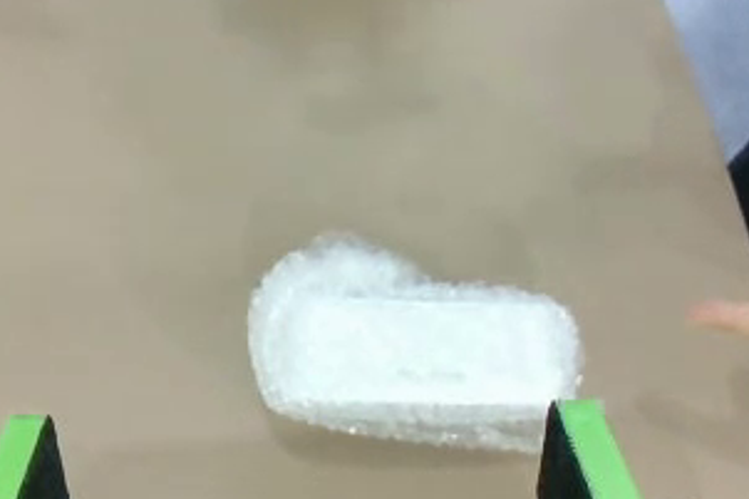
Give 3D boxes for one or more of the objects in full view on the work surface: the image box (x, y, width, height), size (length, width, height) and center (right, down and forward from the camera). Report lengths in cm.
bubble wrap package: [248, 236, 332, 218], [15.0, 8.6, 8.4], [1.5, 6.1, 43.7] cm

